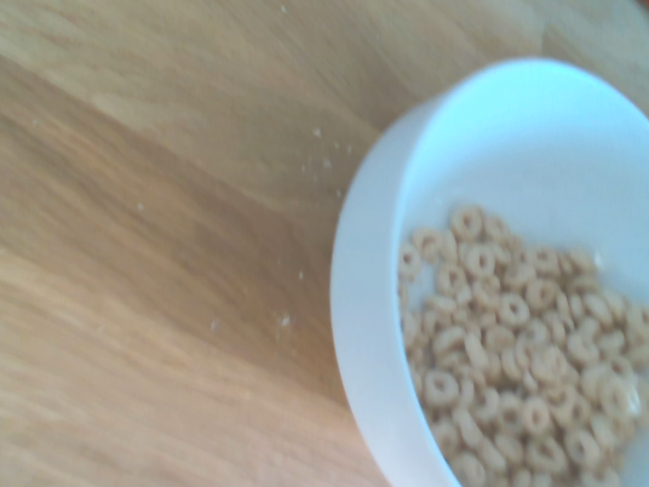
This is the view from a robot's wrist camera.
### Distance of the cereal seen at (527, 364) from the lens?
approx. 244 mm

### the depth at the spot at (494, 235)?
approx. 262 mm

### From the camera, how far is the spot at (126, 57)?
approx. 224 mm

### Estimate the distance between the camera and the spot at (385, 45).
approx. 279 mm

### Is the spot at (357, 454) in excess of 400 mm from the lens? Yes or no?
no

### Depth-wise, the spot at (65, 235) or the spot at (407, 10): which comes first?
the spot at (65, 235)

### Quick one: depth of the spot at (56, 18)?
approx. 216 mm

